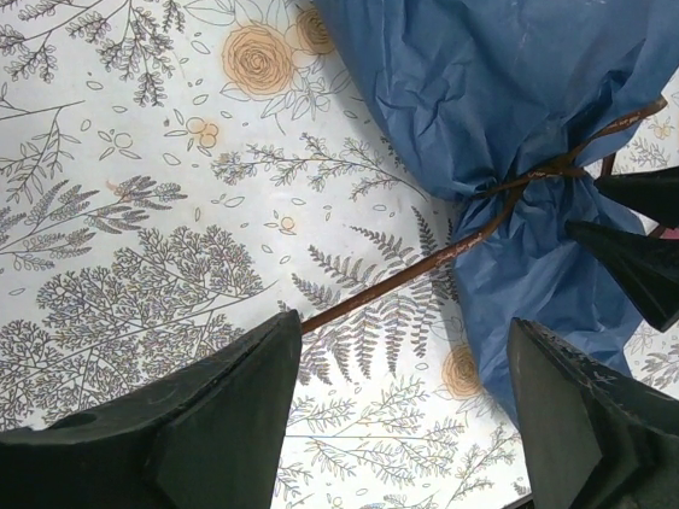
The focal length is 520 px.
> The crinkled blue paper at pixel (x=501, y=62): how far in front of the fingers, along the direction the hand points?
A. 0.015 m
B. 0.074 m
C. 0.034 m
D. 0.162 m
D
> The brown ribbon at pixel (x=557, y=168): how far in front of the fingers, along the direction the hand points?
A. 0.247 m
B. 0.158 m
B
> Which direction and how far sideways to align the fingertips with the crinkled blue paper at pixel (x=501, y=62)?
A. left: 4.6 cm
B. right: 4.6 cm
B
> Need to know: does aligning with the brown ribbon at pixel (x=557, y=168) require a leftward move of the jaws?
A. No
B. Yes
A
